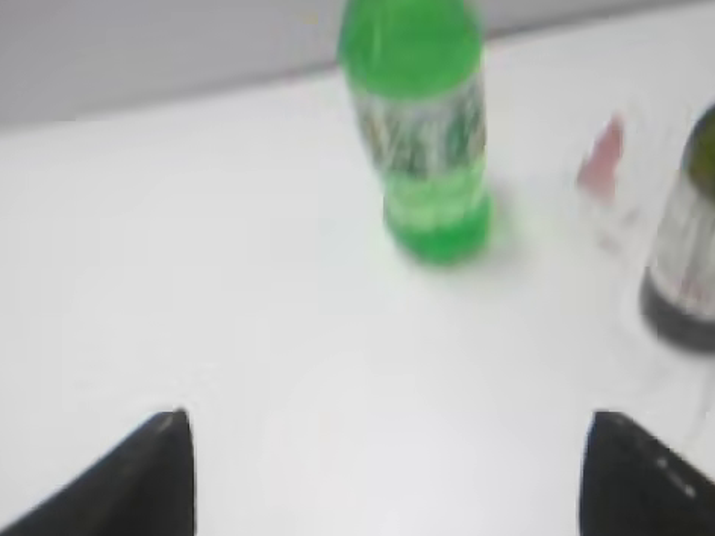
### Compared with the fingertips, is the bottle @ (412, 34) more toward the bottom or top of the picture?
Top.

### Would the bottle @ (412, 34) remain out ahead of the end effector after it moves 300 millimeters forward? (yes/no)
No.

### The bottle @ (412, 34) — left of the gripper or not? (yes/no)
No.

